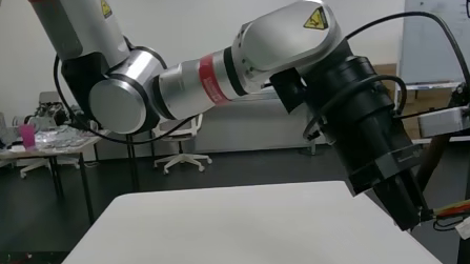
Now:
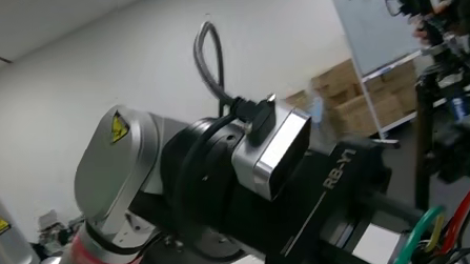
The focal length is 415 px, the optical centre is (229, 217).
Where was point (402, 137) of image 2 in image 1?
hidden
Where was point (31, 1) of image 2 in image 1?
out of view
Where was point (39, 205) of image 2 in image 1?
[45, 80]
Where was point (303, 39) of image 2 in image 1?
[360, 25]
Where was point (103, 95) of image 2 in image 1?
out of view
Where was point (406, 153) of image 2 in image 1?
hidden
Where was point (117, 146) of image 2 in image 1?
moved
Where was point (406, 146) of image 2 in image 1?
hidden
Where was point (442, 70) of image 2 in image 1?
out of view
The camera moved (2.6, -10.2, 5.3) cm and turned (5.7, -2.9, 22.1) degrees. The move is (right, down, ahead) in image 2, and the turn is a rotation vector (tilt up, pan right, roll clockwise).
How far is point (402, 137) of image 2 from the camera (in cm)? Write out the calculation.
In image 1: hidden, so can't triangulate
Estimated depth ≈ 445.2 cm
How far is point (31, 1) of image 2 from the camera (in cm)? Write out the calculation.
In image 1: out of view, so can't triangulate
Estimated depth ≈ 368.1 cm
